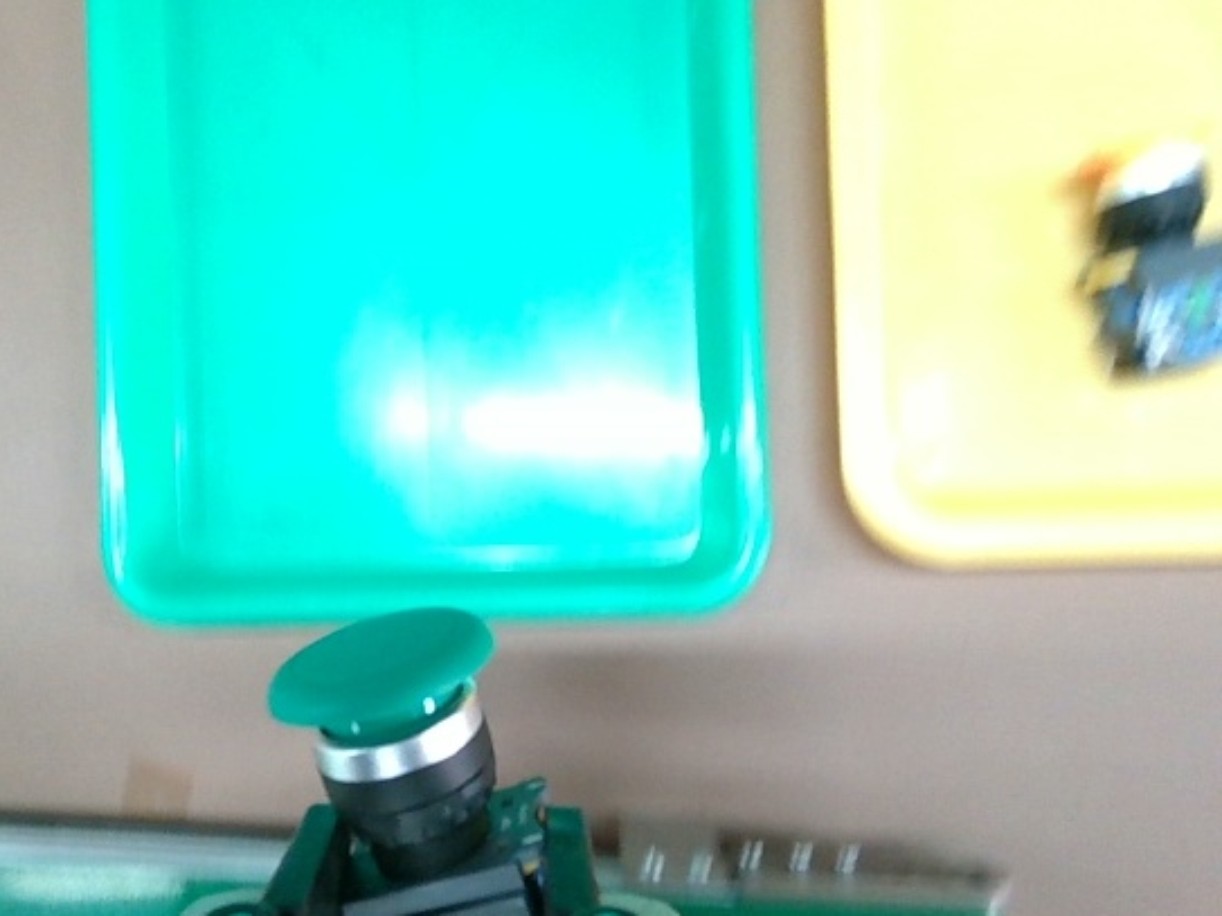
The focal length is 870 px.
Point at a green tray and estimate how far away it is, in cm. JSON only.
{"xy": [145, 338], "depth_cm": 34.5}
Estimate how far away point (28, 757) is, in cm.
36.8
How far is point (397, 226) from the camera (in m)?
0.343
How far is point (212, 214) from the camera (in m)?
0.353
